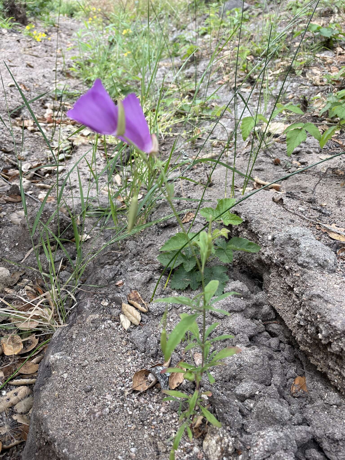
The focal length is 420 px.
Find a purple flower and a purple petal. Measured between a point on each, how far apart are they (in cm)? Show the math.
Purple flower: at (114, 118), depth ~ 21.6 cm
Purple petal: at (136, 124), depth ~ 22.3 cm
Offset in the image plane ~ 1.1 cm
Depth offset = 22.3 - 21.6 = 0.7 cm
Total distance = sqrt(offset in the image plane**2 + depth offset**2) = sqrt(1.1**2 + 0.7**2) = 1.3 cm
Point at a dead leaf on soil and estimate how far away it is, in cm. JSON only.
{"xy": [175, 378], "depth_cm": 30.5}
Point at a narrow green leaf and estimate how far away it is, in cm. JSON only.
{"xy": [226, 353], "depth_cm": 25.4}
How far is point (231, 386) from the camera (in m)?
0.293
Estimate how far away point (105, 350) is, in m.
0.332
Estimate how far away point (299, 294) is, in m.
0.310
